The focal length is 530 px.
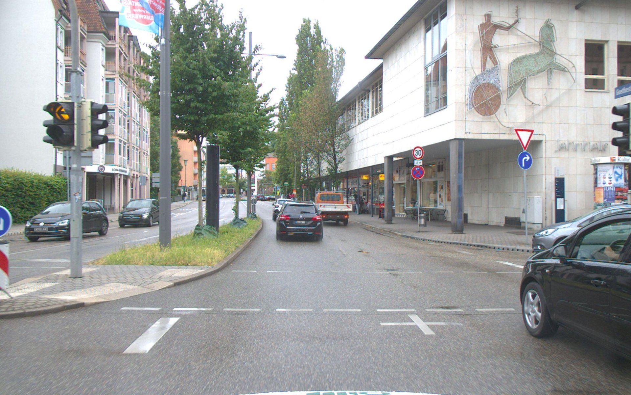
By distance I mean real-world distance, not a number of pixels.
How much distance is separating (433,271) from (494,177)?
55.0 feet

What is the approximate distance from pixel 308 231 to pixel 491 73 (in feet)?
33.9

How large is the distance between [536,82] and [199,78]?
581 inches

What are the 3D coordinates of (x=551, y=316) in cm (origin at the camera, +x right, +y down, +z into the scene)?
(247, 125, 569)

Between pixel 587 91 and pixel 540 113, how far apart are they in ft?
8.46

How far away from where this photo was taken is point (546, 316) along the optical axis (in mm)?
5745

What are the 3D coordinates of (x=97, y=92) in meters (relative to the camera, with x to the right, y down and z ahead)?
(-20.61, -8.95, 48.94)

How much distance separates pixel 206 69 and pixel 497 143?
1373 centimetres

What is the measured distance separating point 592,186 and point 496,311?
18.4 metres

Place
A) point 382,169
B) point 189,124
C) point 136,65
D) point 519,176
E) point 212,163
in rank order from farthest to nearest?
point 382,169 > point 519,176 > point 212,163 > point 189,124 > point 136,65

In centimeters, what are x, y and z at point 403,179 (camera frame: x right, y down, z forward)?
(605, -103, 3890)

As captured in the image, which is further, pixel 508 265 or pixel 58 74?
pixel 58 74

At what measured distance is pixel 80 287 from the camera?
888 cm

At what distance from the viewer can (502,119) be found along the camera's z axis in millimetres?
22438

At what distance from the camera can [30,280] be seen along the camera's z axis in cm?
953

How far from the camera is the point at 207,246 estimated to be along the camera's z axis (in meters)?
14.4

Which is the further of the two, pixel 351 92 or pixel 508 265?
pixel 351 92

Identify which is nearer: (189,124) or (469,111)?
(189,124)

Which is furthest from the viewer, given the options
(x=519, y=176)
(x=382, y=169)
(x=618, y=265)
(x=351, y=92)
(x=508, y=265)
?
(x=351, y=92)

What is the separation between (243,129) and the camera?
2347cm

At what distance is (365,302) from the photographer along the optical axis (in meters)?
8.14

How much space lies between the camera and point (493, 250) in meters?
17.5

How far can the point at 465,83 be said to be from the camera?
22190mm
